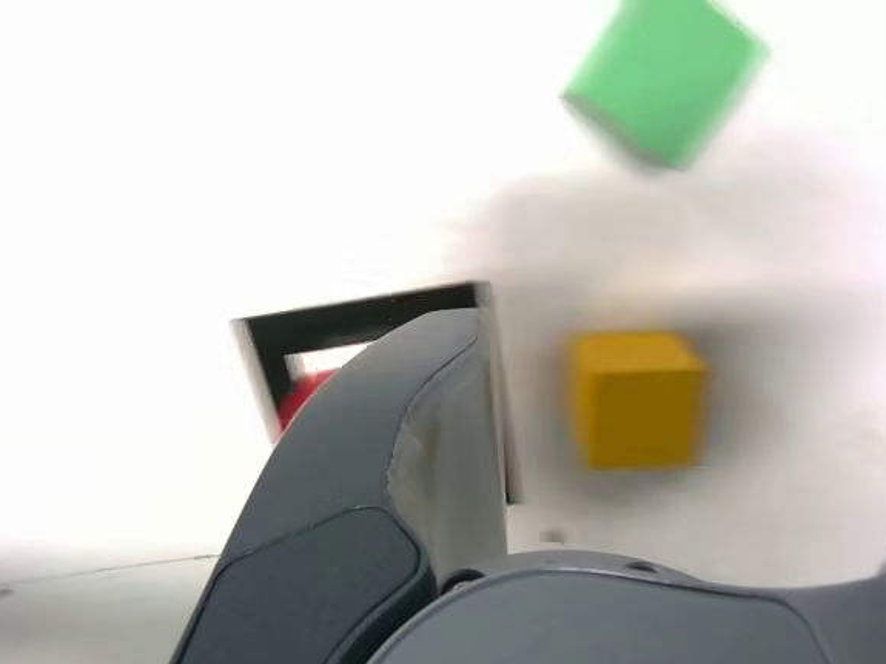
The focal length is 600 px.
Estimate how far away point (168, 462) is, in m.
0.260
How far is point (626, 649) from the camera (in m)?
0.053
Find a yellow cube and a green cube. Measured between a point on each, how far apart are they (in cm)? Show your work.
Yellow cube: pixel (638, 381), depth ~ 20.8 cm
Green cube: pixel (669, 65), depth ~ 16.7 cm
Difference in the image plane ~ 8.9 cm
Depth difference = 20.8 - 16.7 = 4.1 cm
Straight-line distance = sqrt(difference in the image plane**2 + depth difference**2) = sqrt(8.9**2 + 4.1**2) = 9.8 cm
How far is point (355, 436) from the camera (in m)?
0.086
